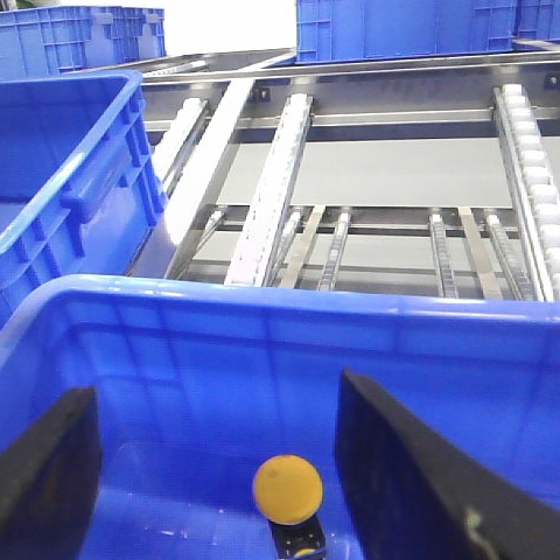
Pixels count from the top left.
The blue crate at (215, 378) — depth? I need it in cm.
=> 37.1 cm
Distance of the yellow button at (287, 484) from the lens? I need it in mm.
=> 324 mm
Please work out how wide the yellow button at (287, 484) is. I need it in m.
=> 0.038 m
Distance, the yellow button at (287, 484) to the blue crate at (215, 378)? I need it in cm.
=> 7.9 cm
